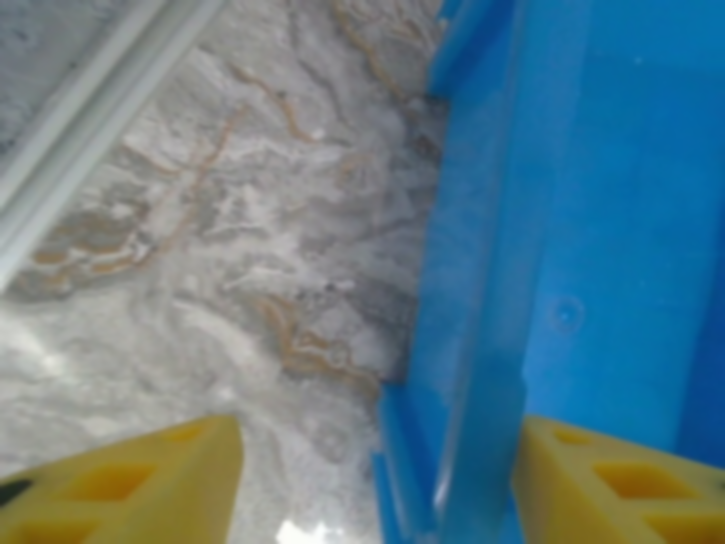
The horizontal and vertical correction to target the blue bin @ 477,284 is 1.8 cm right and 3.6 cm up.
